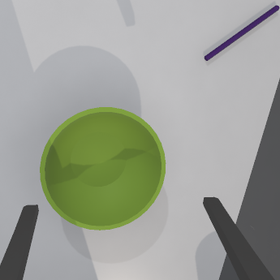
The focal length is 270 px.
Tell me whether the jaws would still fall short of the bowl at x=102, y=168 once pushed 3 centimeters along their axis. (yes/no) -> yes
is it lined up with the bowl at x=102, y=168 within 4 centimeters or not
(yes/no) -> yes
